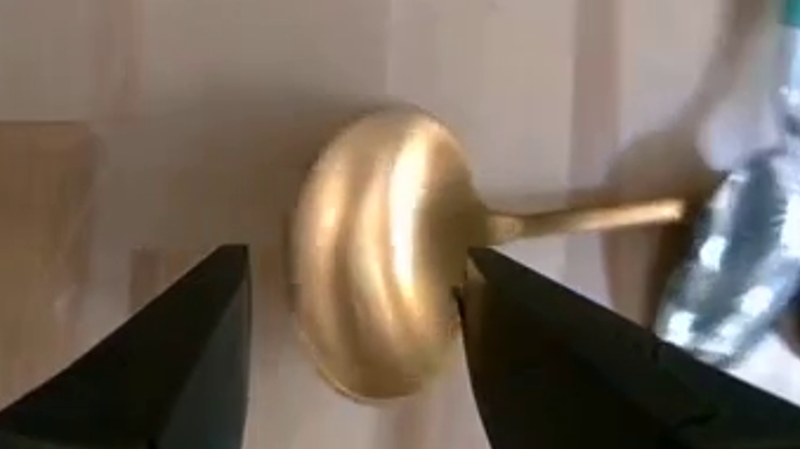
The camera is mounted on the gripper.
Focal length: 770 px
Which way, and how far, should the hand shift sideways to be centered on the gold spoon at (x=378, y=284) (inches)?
0.1 inches right
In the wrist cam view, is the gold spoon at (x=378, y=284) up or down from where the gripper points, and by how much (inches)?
0.3 inches down
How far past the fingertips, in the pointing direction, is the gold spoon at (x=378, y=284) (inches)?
Around 0.4 inches
